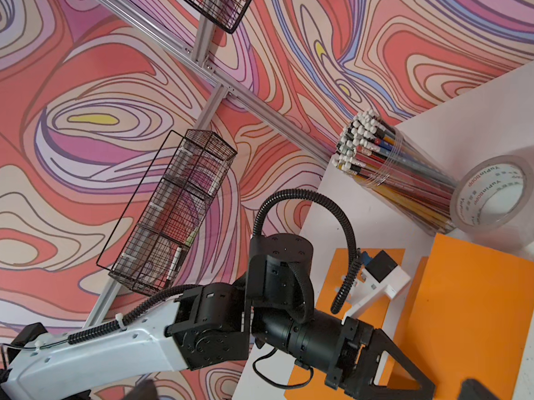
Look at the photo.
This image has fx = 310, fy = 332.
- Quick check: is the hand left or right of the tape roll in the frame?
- Left
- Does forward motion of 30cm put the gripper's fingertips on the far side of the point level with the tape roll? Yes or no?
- Yes
